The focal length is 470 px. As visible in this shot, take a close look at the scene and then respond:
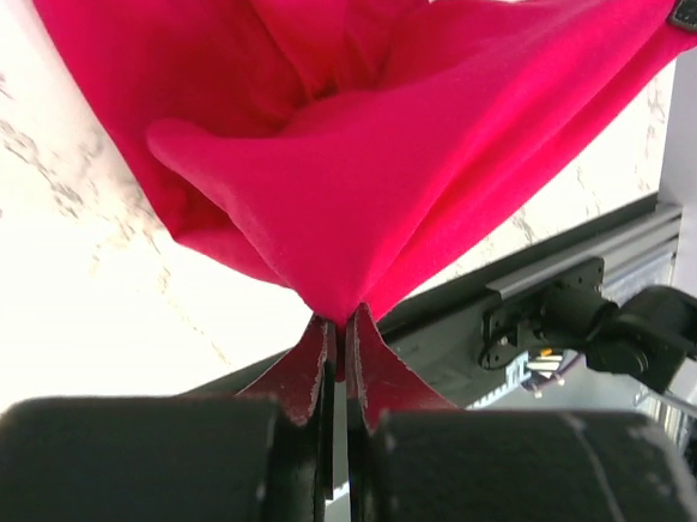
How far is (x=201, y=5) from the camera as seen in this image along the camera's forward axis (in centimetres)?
24.7

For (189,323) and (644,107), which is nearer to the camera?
(189,323)

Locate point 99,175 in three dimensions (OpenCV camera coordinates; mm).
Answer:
(-133, -46, 249)

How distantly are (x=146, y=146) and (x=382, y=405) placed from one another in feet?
0.743

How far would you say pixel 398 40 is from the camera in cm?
30.2

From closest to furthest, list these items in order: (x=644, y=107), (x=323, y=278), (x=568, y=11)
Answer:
1. (x=323, y=278)
2. (x=568, y=11)
3. (x=644, y=107)

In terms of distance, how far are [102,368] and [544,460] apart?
0.970 ft

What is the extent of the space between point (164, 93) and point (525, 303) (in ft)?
1.288

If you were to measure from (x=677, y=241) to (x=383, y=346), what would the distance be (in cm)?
74.2

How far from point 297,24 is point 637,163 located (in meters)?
0.479

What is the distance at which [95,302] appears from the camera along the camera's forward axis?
0.866 ft

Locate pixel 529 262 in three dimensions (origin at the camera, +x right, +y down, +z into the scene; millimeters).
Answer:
(192, 2, 496)

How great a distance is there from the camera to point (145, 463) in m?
0.031

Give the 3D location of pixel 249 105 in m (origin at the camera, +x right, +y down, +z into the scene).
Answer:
(-0.058, -0.091, 0.273)

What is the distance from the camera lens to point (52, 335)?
10.09 inches

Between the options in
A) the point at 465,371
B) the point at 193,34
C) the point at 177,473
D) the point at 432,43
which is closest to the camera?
the point at 177,473

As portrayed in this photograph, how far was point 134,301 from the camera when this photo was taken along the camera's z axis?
0.276 meters

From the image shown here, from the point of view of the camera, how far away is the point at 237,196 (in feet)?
0.575

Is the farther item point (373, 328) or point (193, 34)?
point (193, 34)

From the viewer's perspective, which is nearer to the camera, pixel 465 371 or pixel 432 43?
pixel 432 43

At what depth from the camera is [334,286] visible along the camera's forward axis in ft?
0.458

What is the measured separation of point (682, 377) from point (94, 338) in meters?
0.437

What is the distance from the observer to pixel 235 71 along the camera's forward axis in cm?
26.5
